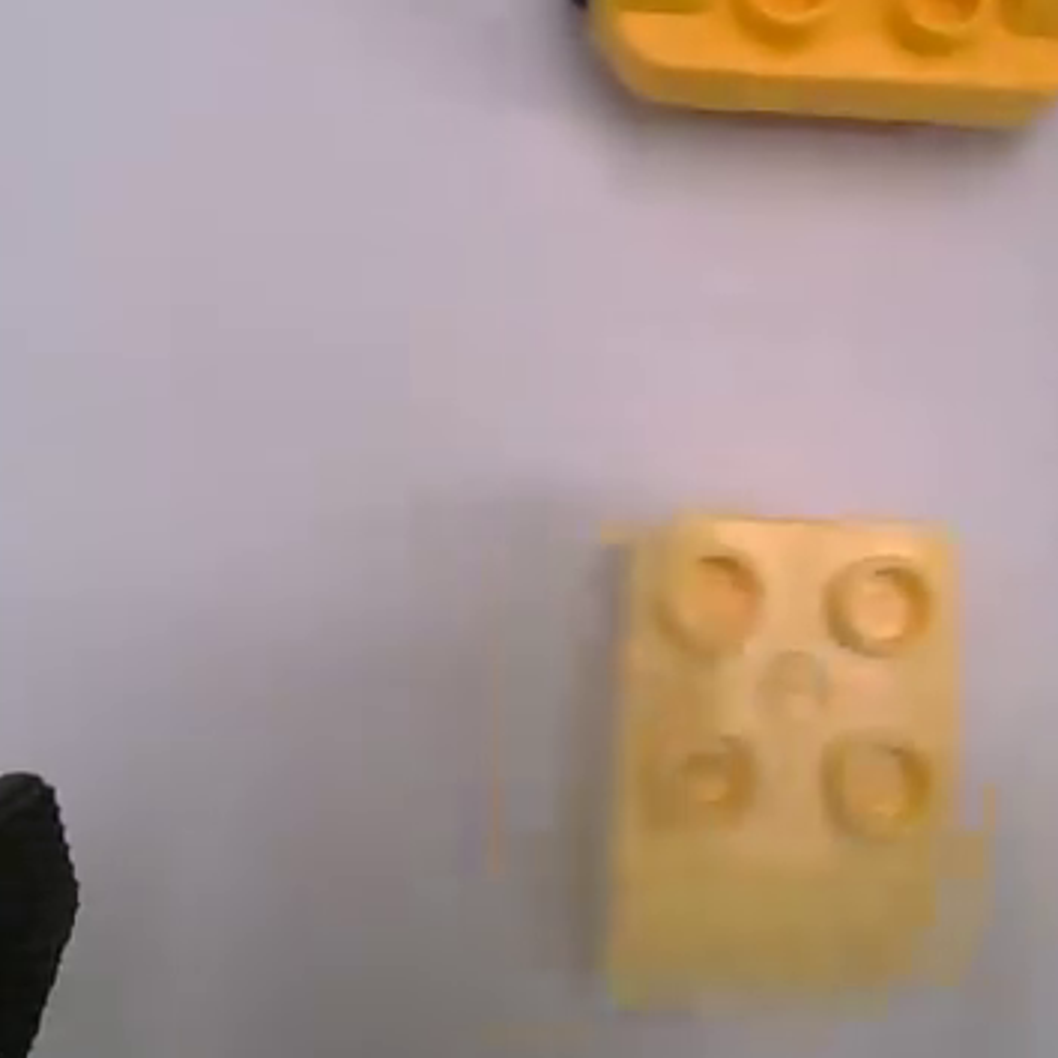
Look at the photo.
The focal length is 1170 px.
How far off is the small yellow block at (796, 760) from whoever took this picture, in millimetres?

107 mm

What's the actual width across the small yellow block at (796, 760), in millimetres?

31 mm

